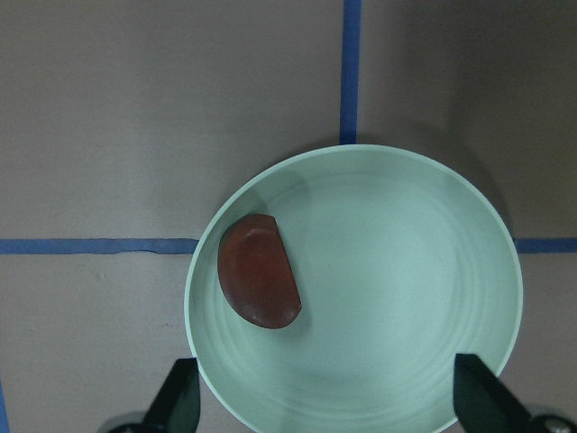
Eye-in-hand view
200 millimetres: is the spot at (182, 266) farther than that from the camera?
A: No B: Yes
B
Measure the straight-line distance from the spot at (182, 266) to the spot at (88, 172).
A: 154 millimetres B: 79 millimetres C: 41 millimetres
B
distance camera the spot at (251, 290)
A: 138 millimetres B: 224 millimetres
B
